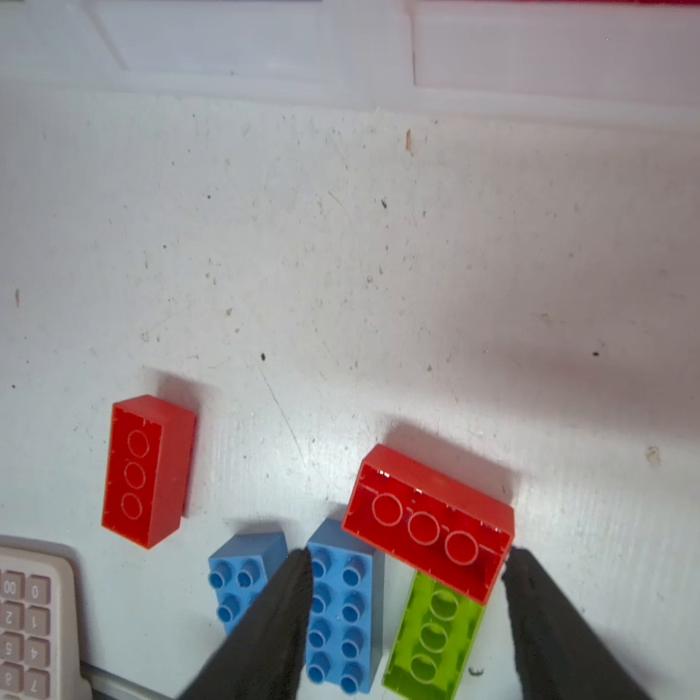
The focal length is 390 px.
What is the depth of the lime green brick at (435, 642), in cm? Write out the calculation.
True size ≈ 3.2 cm
Opposite edges: (399, 631), (468, 653)
Size in the image = √((468 − 399)² + (653 − 631)²) = 72 px
Depth = focal length × true size / size in the image = 390 × 3.2 / 72 = 17.3 cm
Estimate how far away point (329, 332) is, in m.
0.182
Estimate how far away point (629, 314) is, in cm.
14.8
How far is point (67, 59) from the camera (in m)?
0.156
